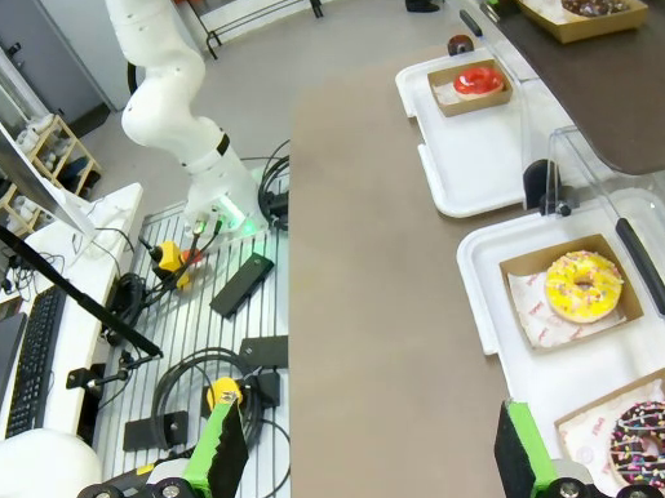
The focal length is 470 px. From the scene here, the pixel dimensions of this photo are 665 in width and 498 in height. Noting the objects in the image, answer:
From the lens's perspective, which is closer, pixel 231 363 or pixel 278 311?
pixel 231 363

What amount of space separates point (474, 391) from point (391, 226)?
29.3 centimetres

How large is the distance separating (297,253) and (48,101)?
460.5cm

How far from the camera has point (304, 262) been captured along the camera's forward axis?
2.373 feet

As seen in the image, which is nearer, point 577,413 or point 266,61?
point 577,413

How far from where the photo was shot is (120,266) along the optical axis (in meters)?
1.112

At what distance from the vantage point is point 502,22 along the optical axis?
21.76 inches

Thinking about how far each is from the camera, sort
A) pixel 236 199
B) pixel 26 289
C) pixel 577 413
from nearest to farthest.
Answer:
pixel 577 413 < pixel 236 199 < pixel 26 289

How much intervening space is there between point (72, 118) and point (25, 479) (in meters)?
4.865

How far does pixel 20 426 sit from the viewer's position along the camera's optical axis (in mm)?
826

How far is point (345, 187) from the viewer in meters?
0.801

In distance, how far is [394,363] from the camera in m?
0.561

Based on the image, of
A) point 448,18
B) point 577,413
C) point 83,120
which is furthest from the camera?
point 83,120

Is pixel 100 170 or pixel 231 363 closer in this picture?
pixel 231 363

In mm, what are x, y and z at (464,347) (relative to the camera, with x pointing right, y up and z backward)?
(158, -117, -538)

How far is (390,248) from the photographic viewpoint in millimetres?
679

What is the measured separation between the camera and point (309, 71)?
312.0 centimetres

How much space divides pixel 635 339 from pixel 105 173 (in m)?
3.833

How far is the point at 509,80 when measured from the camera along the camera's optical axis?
2.632 feet

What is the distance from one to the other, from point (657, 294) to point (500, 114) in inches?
22.02

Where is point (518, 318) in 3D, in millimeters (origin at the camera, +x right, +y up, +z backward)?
(219, -79, -517)

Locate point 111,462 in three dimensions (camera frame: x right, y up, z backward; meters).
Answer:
(-0.430, -0.403, -0.767)

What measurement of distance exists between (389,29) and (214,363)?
3.023 m
